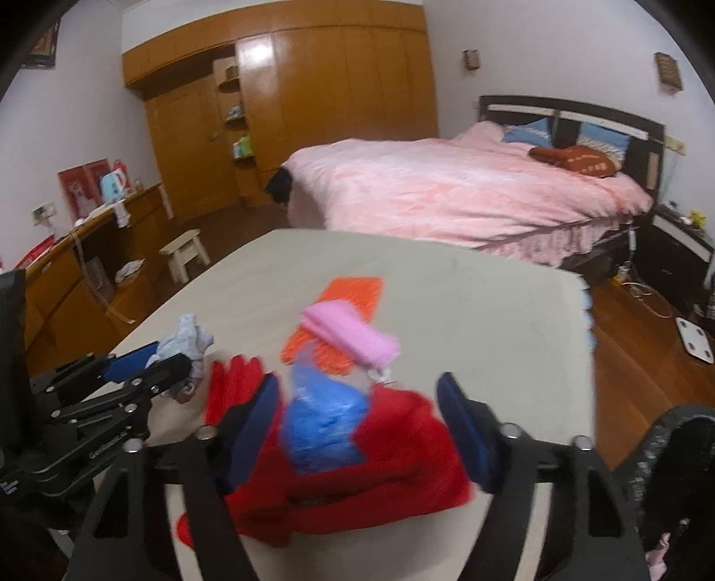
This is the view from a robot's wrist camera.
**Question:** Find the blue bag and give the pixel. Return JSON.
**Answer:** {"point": [322, 424]}

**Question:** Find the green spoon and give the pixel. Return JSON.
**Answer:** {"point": null}

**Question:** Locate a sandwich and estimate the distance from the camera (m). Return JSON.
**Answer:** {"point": null, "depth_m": null}

